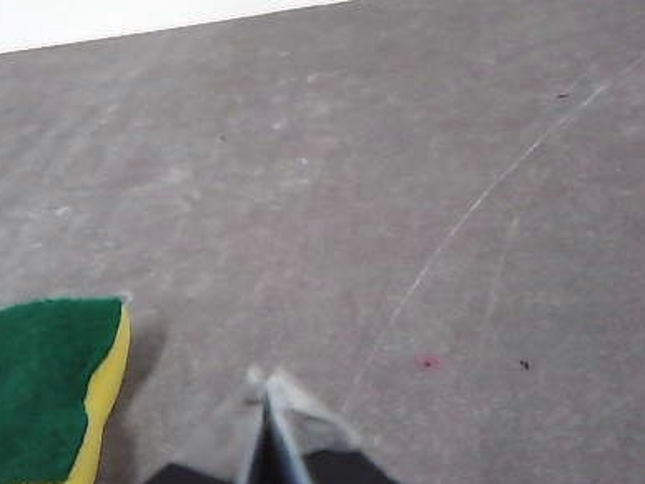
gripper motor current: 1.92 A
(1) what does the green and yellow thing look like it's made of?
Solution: it looks like sponge foam with a rough green scouring layer on top.
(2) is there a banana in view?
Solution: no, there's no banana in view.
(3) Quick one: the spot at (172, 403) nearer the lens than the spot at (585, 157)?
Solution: yes
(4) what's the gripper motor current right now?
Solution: the gripper motor current is 1.92 A.
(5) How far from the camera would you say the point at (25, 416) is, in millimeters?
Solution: approx. 267 mm
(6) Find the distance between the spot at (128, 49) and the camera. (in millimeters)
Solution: approx. 745 mm
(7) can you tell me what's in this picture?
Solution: a scuffed greyish-brown surface with a green and yellow sponge-like thing at the left edge and the blurry tip of a gripper at the bottom.
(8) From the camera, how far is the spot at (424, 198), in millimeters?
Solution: approx. 415 mm
